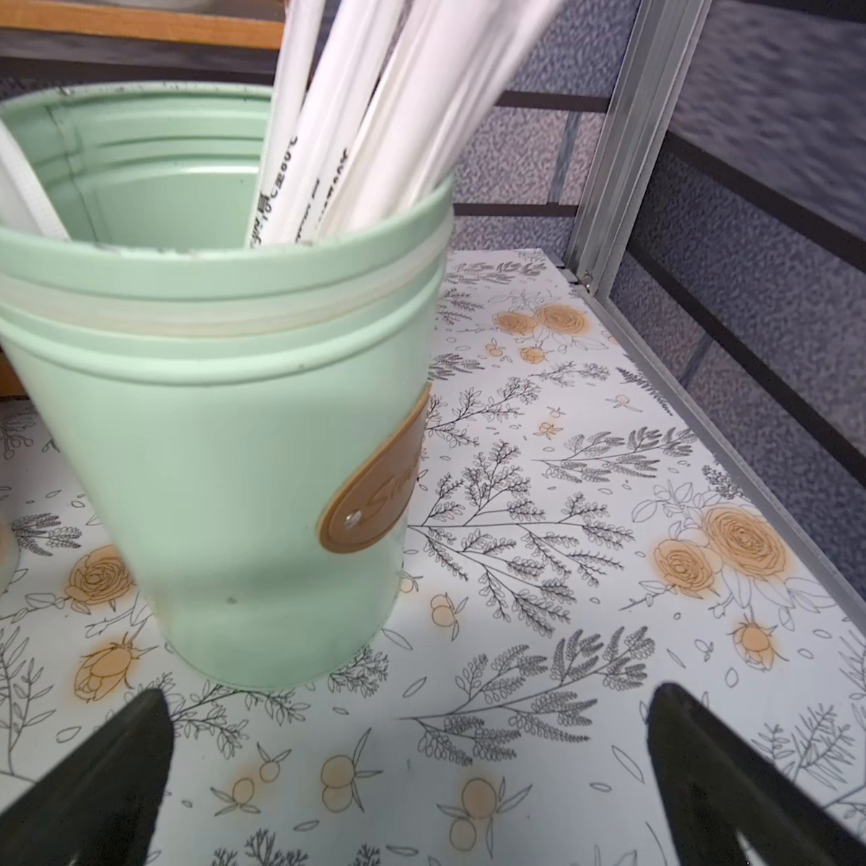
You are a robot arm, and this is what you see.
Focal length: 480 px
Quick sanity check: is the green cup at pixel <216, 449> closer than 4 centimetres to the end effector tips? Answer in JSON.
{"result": false}
